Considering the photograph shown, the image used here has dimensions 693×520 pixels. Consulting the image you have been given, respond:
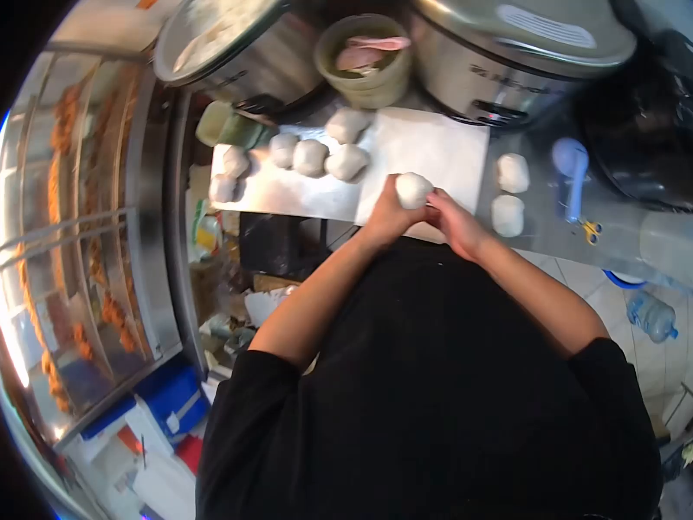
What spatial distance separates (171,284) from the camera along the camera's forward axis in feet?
2.772

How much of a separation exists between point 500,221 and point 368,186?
302 millimetres

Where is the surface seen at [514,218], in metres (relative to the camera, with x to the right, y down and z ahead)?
(0.348, -0.091, 0.476)

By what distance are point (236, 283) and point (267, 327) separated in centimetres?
139.9

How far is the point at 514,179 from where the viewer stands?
44.2 centimetres

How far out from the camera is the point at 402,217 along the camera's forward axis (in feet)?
1.372

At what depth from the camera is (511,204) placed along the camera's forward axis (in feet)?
1.564

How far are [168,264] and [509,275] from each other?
3.355 feet

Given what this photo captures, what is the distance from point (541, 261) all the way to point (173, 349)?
1.914 m

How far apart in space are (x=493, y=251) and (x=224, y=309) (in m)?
1.611

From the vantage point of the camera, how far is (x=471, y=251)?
376mm

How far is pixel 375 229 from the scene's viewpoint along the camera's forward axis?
42.0 centimetres

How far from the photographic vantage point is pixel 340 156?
54.9 centimetres

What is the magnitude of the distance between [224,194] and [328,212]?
0.996 feet

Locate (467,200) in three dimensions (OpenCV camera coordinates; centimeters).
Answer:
(26.3, -13.4, 53.4)

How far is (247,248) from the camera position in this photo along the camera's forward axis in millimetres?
1201

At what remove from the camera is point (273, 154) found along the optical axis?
0.597 meters

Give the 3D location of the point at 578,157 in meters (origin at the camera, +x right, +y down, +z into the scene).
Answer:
(0.512, -0.247, 0.397)
